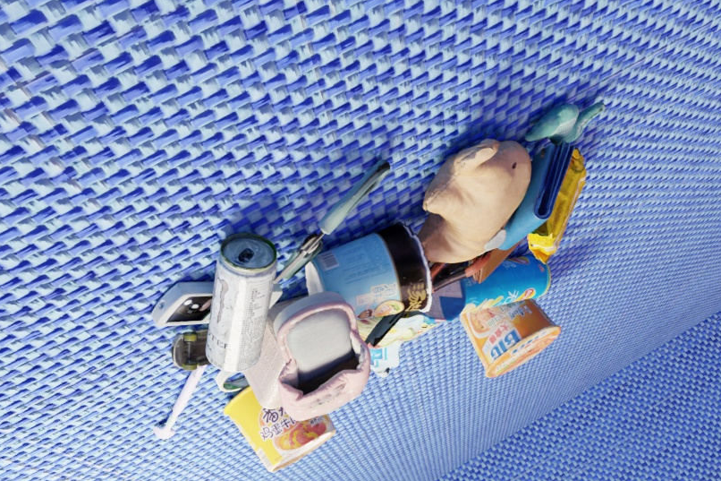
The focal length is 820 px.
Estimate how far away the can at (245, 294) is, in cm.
82.6
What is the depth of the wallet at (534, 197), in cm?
97.5
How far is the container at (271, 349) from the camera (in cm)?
100.3
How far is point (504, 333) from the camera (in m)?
1.340
